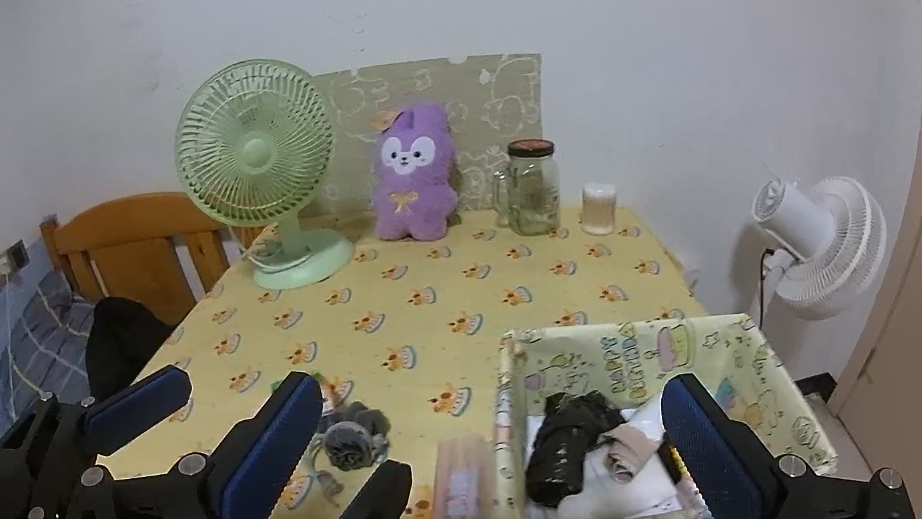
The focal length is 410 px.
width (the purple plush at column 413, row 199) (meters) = 0.117
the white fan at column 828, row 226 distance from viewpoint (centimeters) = 54.8
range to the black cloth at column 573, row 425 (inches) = 9.4
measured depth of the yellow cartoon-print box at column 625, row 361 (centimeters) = 28.5
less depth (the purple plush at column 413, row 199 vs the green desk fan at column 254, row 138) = green desk fan
